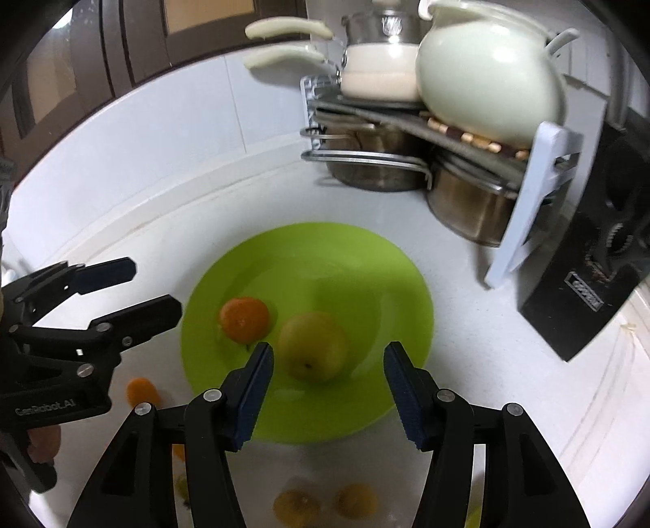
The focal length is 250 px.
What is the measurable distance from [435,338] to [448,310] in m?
0.03

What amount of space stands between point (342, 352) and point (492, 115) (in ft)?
0.69

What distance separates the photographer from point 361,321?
207mm

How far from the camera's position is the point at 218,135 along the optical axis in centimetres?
36.1

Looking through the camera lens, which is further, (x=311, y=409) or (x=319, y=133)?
(x=319, y=133)

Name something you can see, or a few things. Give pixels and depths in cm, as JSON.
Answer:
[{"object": "yellow-green fruit", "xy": [313, 347], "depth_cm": 15.1}]

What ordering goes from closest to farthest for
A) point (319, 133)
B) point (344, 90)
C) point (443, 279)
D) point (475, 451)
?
point (475, 451) < point (443, 279) < point (344, 90) < point (319, 133)

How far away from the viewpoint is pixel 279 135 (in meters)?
0.41

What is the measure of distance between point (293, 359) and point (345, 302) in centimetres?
8.4

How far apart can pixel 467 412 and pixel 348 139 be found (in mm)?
326

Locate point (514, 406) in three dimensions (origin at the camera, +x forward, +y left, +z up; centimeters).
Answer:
(6.1, -6.5, -4.5)

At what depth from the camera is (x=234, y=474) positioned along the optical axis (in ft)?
0.43

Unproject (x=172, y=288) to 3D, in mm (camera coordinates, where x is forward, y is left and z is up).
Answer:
(260, 189, -11)

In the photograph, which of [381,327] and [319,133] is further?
[319,133]

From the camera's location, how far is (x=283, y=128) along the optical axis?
41.0cm

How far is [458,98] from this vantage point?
0.468 feet

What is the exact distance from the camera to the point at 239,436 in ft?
0.21

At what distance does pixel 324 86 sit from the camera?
1.128 ft
